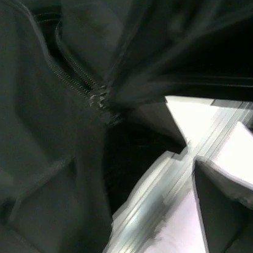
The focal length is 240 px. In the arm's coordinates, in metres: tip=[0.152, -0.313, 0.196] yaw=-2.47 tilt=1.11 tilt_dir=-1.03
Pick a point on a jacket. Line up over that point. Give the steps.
Jacket: pixel (6, 120)
Where the gripper would land: (104, 174)
Error right in the image ≈ -0.124 m
Error up in the image ≈ 0.063 m
Image right, in the arm's axes = (cos(yaw), sin(yaw)) = (cos(-2.47), sin(-2.47)) = (-0.783, -0.622)
Image up, in the arm's axes = (-sin(yaw), cos(yaw)) = (0.622, -0.783)
Move = error right × image right + error up × image up = -0.124 × (-0.783, -0.622) + 0.063 × (0.622, -0.783) = (0.136, 0.028) m
Goal = tip + move = (0.152, -0.313) + (0.136, 0.028) = (0.288, -0.285) m
Distance to move = √(0.136² + 0.028²) = 0.139 m
Lined up to begin with (within 0.02 m)? 0.139 ≥ 0.02, so no
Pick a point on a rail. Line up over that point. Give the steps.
Rail: pixel (152, 199)
Where the gripper would land: (104, 174)
Error right in the image ≈ 0.068 m
Error up in the image ≈ -0.034 m
Image right, in the arm's axes = (cos(yaw), sin(yaw)) = (cos(-2.47), sin(-2.47)) = (-0.783, -0.622)
Image up, in the arm's axes = (-sin(yaw), cos(yaw)) = (0.622, -0.783)
Move = error right × image right + error up × image up = 0.068 × (-0.783, -0.622) + (-0.034) × (0.622, -0.783) = (-0.074, -0.016) m
Goal = tip + move = (0.152, -0.313) + (-0.074, -0.016) = (0.078, -0.329) m
Distance to move = √((-0.074)² + (-0.016)²) = 0.076 m
Lined up to begin with (within 0.02 m)? 0.076 ≥ 0.02, so no
